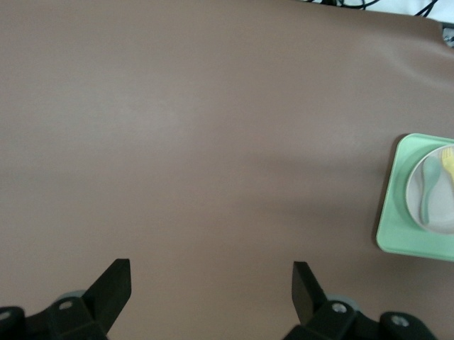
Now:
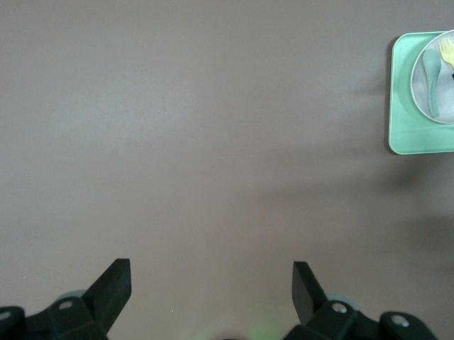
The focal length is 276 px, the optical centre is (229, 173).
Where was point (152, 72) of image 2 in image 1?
[148, 113]
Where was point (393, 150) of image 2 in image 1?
[379, 245]
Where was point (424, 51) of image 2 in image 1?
[428, 156]
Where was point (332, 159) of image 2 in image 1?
[314, 241]
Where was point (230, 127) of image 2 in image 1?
[216, 187]
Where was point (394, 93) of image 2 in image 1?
[390, 188]
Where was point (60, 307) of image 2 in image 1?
on the gripper
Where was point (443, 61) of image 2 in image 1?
[443, 170]
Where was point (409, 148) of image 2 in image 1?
[396, 246]
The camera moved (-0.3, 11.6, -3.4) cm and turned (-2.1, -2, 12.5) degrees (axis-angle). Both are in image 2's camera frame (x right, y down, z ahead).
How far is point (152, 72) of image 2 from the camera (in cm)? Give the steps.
Same point in image 1: (148, 113)
Lens distortion: small
Without the rotation = (148, 113) rotated by (2.1, 2, -12.5) degrees = (146, 121)
Parallax in y = 121 − 72 = 49 px
Pixels from centre = 121 − 173 = -52 px
Depth = (focal length × move down − pixels from centre × move ahead) / parallax = (276 × 11.6 − (-52) × (-3.4)) / 49 = (3201.6 − 176.8) / 49 = 3024.8 / 49 = 61.7 cm
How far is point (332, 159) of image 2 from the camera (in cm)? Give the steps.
Same point in image 1: (314, 241)
Lens distortion: small
Without the rotation = (314, 241) rotated by (2.1, 2, -12.5) degrees = (336, 210)
Parallax in y = 210 − 159 = 51 px
Pixels from centre = 210 − 173 = 37 px
Depth = (focal length × move down − pixels from centre × move ahead) / parallax = (276 × 11.6 − 37 × (-3.4)) / 51 = (3201.6 − (-125.8)) / 51 = 3327.4 / 51 = 65.2 cm
